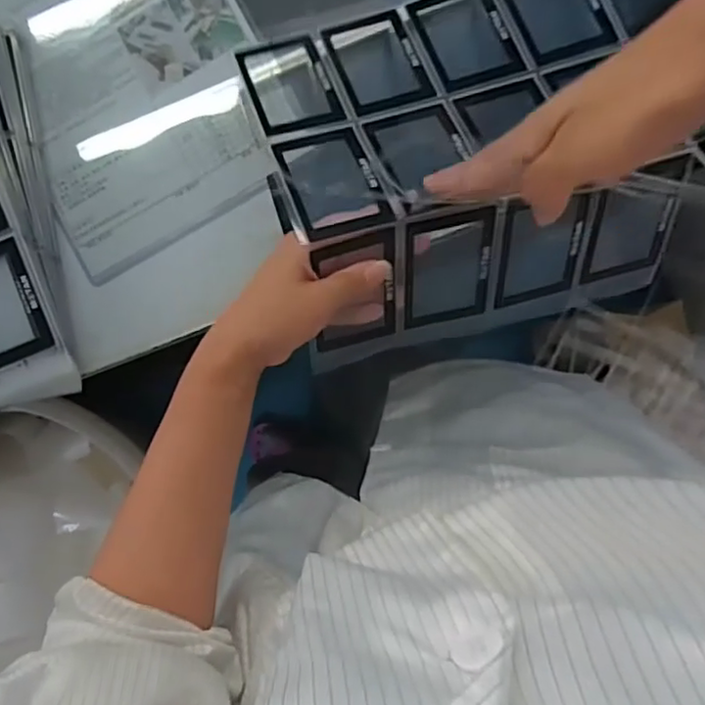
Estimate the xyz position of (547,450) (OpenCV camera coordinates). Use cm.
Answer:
(12.5, 7.0, 46.7)

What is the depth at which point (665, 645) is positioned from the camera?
0.198 metres

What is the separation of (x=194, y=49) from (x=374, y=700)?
1.639 ft

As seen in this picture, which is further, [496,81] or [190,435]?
[496,81]

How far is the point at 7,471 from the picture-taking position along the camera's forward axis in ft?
2.533

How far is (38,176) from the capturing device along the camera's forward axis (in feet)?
1.545

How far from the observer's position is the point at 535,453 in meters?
0.462

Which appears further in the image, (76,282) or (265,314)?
(76,282)

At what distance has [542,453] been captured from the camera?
0.461 metres

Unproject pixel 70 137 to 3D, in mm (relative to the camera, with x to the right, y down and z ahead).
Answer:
(-241, -183, 499)

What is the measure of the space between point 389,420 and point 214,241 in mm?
226

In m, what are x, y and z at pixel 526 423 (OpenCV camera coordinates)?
(0.122, 0.056, 0.512)

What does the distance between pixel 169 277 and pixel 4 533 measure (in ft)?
1.704

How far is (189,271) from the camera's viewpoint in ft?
1.673

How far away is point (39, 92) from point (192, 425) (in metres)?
0.335

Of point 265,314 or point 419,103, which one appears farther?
point 419,103

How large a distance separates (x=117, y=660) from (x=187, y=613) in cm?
8.5

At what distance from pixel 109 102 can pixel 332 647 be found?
0.468 metres

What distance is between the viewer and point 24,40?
48.2 cm

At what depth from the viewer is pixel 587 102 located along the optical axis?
297mm

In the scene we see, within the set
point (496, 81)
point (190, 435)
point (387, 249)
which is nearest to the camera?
point (190, 435)

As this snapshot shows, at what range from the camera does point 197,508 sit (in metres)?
0.365

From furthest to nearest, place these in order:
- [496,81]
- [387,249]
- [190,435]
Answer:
1. [496,81]
2. [387,249]
3. [190,435]
